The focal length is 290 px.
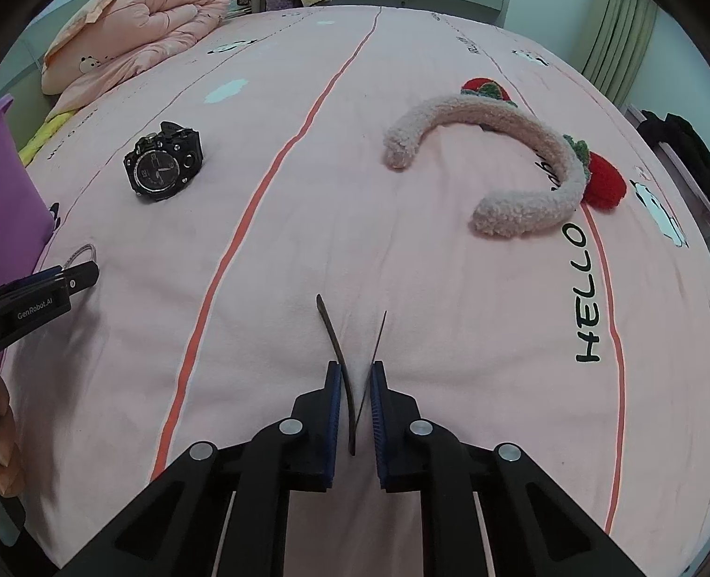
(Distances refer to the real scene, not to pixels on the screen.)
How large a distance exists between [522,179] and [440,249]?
109 mm

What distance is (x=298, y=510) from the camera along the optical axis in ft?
0.297

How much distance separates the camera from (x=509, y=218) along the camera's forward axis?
144mm

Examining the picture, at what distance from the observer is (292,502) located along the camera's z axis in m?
0.092

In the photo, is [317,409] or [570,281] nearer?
[317,409]

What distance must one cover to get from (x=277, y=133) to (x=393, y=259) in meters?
0.158

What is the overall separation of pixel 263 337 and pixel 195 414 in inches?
1.98

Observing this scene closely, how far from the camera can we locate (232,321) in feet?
0.430

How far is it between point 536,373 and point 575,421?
0.127 feet

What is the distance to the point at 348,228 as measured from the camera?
0.516 ft

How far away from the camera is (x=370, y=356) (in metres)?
0.124

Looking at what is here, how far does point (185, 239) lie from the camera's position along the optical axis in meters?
0.157

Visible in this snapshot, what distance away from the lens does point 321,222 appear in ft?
0.523

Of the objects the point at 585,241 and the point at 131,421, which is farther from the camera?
the point at 585,241

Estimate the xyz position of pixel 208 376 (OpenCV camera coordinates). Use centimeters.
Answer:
(-6.9, 4.0, 11.7)

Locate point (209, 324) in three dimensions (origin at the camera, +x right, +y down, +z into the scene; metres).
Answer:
(-0.073, 0.017, 0.130)

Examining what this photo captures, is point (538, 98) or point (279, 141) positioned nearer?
point (279, 141)

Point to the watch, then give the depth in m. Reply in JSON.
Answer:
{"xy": [163, 167], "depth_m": 0.168}

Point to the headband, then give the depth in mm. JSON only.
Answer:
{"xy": [552, 150], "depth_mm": 181}
